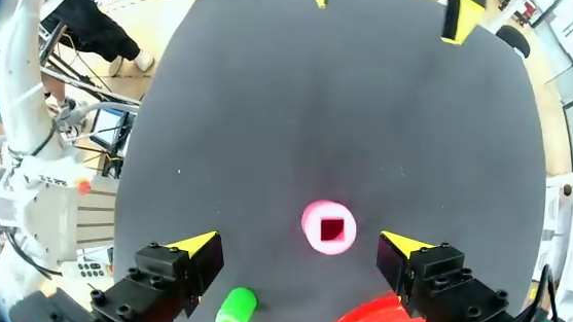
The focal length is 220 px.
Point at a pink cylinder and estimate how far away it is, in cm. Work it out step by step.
Pixel: (327, 222)
Opposite edges: (301, 227), (356, 227)
Apparent size = 356 - 301 = 55 px
Physical size ≈ 3.7 cm
Distance from the camera = focal length · physical size / apparent size = 220 · 3.7 / 55 = 14.8 cm
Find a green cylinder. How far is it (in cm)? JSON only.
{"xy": [234, 315], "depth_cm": 12.7}
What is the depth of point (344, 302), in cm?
17.4
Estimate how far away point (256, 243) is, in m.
0.184
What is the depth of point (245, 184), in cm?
19.4
